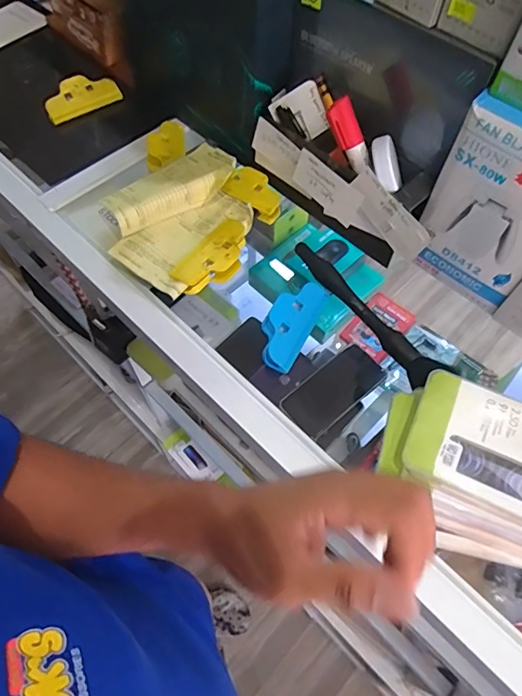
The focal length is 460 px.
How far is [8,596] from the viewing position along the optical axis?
0.600ft

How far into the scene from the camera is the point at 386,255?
19.17 inches

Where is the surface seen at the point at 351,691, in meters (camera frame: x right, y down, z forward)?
(0.227, 0.861, 1.151)

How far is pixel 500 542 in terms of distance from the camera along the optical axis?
358mm

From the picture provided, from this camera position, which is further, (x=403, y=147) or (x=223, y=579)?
(x=223, y=579)

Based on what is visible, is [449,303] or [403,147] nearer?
[403,147]

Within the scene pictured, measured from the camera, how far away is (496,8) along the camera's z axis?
328 mm

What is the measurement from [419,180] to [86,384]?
132.7 centimetres

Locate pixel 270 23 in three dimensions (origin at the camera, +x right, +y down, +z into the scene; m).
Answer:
(0.009, -0.310, 0.439)

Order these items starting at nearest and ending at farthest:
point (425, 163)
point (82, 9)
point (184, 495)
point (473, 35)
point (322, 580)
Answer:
point (322, 580) → point (184, 495) → point (473, 35) → point (425, 163) → point (82, 9)

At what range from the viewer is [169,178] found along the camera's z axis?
51.5 centimetres

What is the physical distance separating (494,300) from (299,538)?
1.088 ft

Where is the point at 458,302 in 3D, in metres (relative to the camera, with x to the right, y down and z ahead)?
(0.737, -0.170, 1.721)

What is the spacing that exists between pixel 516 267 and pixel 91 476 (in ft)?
1.321

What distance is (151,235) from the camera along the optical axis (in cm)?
49.1

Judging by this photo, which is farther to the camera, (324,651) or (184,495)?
(324,651)

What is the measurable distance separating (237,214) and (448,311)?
141.8 cm

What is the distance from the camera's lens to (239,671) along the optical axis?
1.152 metres

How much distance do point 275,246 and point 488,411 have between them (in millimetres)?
511

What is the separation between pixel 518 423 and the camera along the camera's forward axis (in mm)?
359

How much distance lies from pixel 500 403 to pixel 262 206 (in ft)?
1.037

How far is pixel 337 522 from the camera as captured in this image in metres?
0.248

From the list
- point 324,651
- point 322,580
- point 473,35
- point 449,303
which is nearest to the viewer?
point 322,580
